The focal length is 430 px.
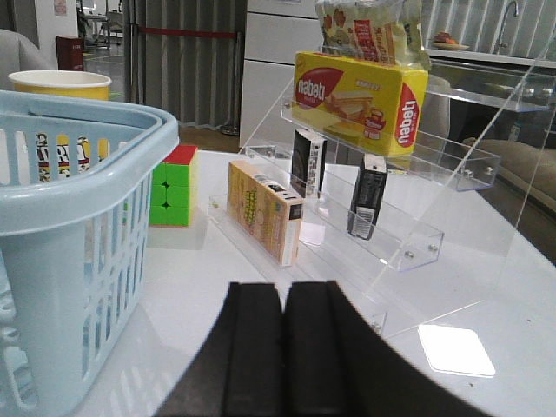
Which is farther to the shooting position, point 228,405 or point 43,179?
point 43,179

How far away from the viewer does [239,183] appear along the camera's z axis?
564mm

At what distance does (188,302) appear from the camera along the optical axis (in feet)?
1.421

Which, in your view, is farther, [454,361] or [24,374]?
[454,361]

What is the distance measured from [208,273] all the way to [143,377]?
15.8cm

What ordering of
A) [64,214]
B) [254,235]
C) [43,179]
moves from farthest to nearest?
1. [254,235]
2. [43,179]
3. [64,214]

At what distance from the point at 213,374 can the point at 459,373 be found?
0.364 metres

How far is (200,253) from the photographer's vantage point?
0.523m

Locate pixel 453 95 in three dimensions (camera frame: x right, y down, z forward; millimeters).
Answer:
(178, -103, 429)

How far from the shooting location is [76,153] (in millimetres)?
395

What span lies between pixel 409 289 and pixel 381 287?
32 millimetres

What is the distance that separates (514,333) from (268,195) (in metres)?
0.294

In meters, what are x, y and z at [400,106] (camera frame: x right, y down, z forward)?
(0.128, -0.094, 0.437)

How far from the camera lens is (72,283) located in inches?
9.78

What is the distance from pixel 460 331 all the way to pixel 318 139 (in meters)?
0.251

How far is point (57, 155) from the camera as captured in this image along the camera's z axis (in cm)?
39.7

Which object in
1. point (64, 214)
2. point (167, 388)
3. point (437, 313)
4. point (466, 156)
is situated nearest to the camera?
point (64, 214)

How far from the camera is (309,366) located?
0.082m

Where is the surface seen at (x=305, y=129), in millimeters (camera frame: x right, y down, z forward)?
(37, -85, 528)

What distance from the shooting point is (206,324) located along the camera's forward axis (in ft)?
1.327

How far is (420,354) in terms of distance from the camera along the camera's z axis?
0.393 metres

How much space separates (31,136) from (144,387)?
24.2 centimetres

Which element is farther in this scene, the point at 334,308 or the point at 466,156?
the point at 466,156
